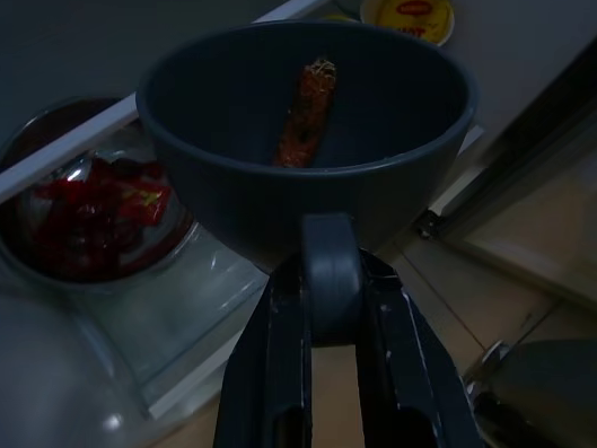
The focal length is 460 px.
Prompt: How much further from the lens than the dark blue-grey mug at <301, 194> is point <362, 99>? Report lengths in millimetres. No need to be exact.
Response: 66

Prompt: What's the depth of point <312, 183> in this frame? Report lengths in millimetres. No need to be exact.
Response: 97

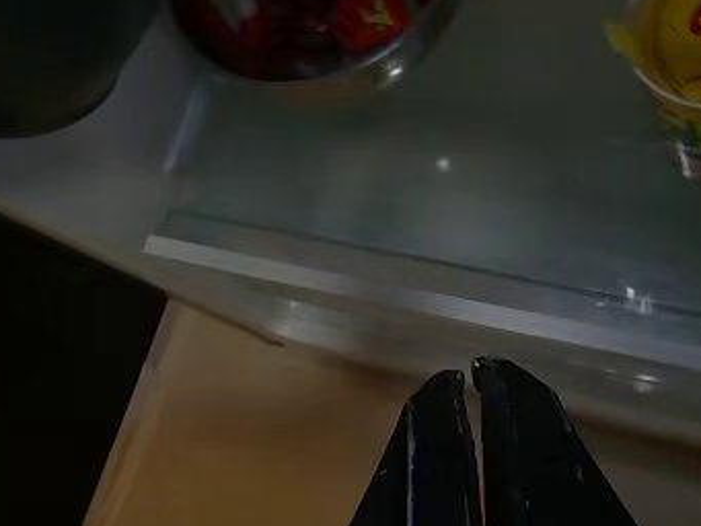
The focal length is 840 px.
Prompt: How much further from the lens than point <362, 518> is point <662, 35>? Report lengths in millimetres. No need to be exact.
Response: 236

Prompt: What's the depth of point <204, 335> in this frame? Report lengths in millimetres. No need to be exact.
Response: 835

